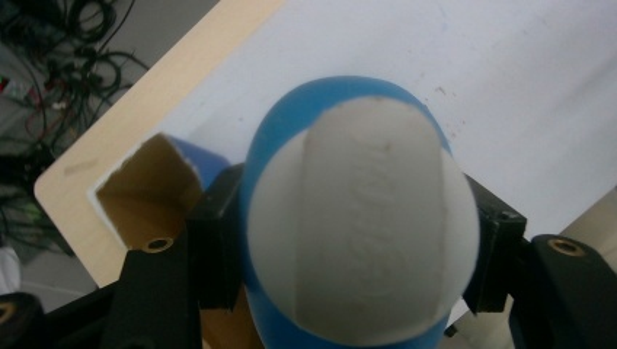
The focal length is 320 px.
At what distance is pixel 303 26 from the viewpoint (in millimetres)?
478

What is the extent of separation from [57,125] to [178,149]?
51.42 inches

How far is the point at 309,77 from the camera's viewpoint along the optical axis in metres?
0.470

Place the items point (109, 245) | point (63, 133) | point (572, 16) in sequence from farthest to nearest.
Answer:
point (63, 133) → point (109, 245) → point (572, 16)

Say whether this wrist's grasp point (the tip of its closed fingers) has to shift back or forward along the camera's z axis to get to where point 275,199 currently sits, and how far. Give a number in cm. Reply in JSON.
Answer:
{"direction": "back", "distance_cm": 4.5}

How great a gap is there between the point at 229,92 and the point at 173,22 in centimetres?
103.8

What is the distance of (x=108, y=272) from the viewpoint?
511 mm

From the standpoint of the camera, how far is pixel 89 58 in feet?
4.237

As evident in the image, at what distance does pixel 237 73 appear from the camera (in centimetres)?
48.8

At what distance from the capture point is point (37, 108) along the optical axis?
1.283 m

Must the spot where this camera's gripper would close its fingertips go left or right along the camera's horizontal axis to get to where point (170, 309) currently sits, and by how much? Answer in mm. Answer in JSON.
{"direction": "left", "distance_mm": 34}

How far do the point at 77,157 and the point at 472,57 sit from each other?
0.637 metres

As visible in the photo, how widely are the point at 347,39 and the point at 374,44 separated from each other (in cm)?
4.1

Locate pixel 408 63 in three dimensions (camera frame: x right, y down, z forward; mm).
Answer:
(142, -160, 451)

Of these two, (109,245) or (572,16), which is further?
(109,245)

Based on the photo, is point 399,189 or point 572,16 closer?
point 399,189

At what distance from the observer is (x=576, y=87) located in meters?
0.416

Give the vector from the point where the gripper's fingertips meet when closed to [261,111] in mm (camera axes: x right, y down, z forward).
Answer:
(-81, -104, 364)

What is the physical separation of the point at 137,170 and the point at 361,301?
0.344 m

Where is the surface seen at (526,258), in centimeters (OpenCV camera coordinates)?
(5.1, 2.0, 7.4)

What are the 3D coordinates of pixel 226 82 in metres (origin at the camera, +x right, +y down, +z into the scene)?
(-0.128, -0.144, 0.489)

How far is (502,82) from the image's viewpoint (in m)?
0.430

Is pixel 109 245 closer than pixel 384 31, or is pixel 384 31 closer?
pixel 384 31

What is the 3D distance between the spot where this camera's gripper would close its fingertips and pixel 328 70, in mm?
389

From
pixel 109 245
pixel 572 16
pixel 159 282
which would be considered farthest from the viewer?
pixel 109 245

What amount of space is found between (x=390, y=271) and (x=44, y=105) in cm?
166.7

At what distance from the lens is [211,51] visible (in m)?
0.517
